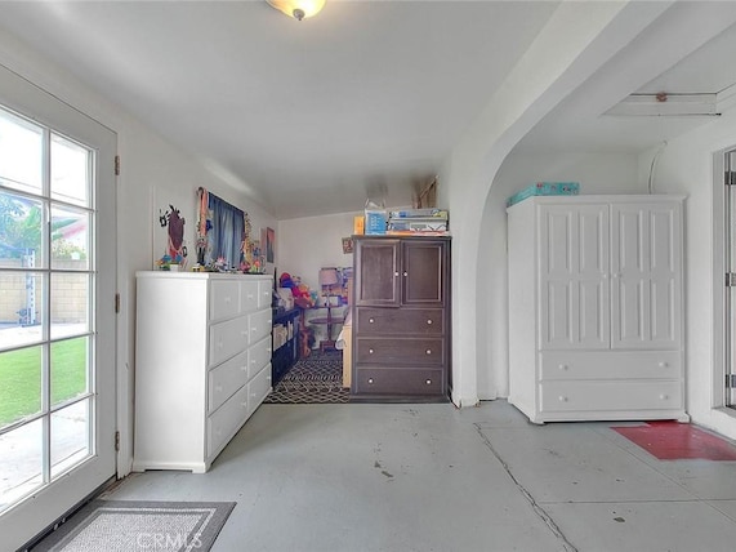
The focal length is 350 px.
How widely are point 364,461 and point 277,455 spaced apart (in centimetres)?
59

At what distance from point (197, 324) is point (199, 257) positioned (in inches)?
39.9

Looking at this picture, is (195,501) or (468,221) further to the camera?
(468,221)

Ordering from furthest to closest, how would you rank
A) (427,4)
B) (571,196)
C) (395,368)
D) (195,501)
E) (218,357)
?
1. (395,368)
2. (571,196)
3. (218,357)
4. (195,501)
5. (427,4)

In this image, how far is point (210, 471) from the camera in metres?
2.15

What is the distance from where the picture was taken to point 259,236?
4828 mm

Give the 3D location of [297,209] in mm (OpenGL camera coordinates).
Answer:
(-1081, 1018, -5291)

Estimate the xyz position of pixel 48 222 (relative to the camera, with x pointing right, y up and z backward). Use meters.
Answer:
(-1.50, 0.25, -1.62)

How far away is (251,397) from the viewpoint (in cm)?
298

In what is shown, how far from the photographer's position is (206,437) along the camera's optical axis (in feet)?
7.10

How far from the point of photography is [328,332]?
5760 mm

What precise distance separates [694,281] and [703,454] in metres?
1.32

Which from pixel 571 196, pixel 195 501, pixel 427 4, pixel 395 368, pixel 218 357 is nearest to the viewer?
pixel 427 4

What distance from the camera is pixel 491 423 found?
9.43 feet

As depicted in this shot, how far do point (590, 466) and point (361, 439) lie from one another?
152cm

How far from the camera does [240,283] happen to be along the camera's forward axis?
272 centimetres

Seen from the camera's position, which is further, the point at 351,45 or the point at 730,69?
the point at 730,69

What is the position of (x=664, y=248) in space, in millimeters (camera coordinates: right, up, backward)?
(2440, 229, -2838)

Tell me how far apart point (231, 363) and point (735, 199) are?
413 centimetres

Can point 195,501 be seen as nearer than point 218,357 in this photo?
Yes

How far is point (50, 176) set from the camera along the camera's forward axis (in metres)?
1.64

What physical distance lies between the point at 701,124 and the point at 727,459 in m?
2.47

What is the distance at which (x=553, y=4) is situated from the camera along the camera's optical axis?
4.76 ft
